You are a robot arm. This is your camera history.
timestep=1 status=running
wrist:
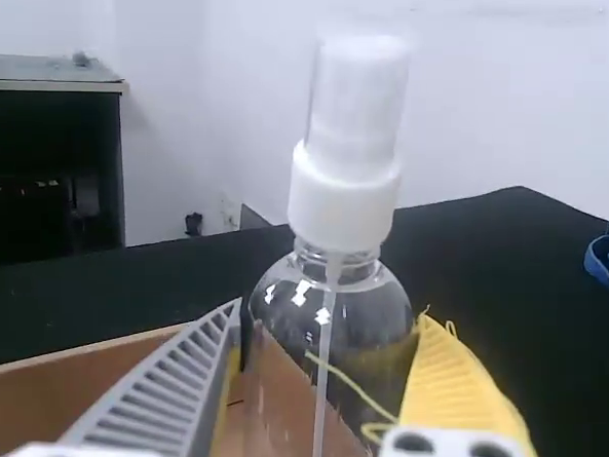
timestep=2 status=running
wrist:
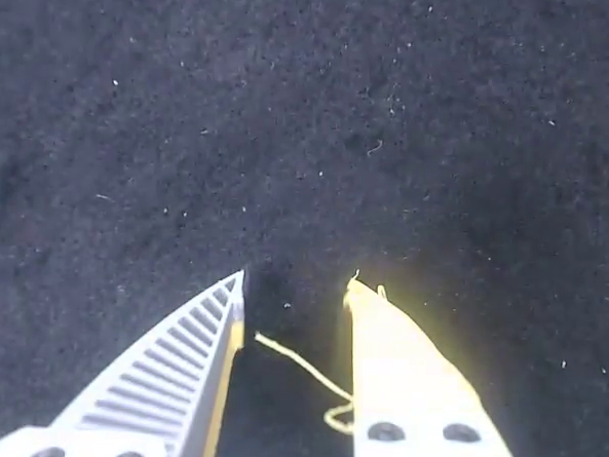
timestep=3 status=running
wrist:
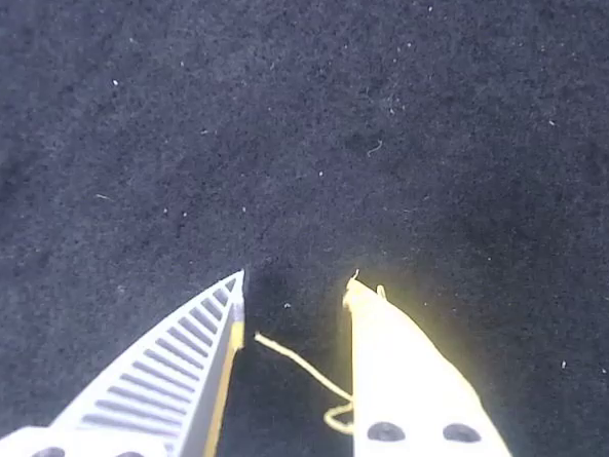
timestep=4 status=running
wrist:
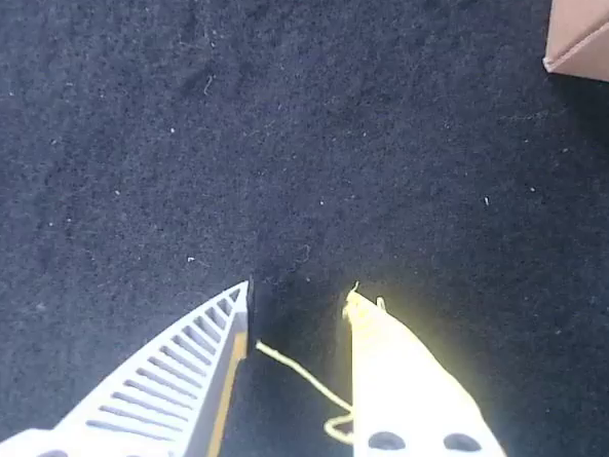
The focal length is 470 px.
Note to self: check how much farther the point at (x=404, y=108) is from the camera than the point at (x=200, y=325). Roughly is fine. 32mm
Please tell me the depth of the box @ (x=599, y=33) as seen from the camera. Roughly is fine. 119mm
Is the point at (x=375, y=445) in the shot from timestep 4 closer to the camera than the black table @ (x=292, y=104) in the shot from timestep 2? Yes
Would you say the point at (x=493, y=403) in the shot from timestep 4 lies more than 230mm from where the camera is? No
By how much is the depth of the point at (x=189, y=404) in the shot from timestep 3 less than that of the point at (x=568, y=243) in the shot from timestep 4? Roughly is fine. 57mm
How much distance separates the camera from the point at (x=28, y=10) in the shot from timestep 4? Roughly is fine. 143mm
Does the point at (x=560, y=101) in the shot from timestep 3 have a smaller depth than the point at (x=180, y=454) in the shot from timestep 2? No
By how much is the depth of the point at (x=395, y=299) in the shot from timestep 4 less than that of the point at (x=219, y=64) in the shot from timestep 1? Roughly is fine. 1104mm
